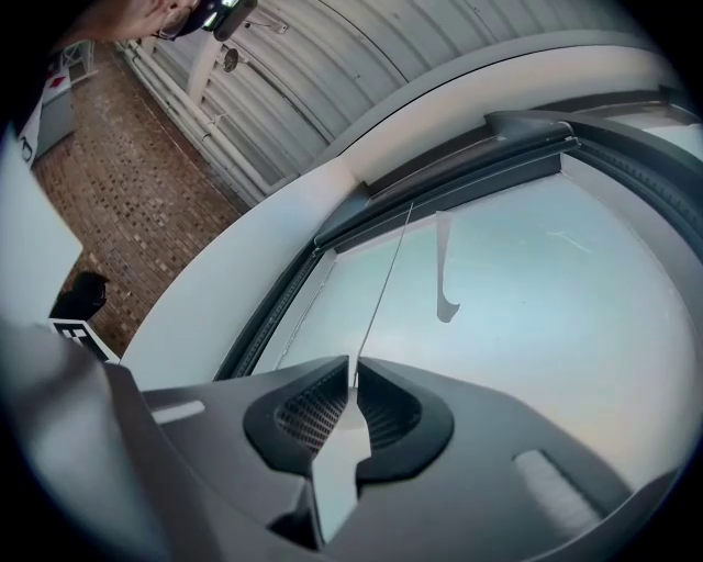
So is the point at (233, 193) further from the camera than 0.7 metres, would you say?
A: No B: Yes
B: Yes
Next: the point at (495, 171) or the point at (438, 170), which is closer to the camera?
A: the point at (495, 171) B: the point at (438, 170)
A: the point at (495, 171)
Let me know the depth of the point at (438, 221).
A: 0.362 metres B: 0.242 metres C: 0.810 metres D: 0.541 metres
A: 0.362 metres
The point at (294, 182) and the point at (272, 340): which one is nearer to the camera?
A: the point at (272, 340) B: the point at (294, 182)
A: the point at (272, 340)
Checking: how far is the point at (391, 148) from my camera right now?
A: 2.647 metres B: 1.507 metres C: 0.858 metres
C: 0.858 metres
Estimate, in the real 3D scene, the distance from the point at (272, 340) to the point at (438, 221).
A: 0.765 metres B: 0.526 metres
B: 0.526 metres
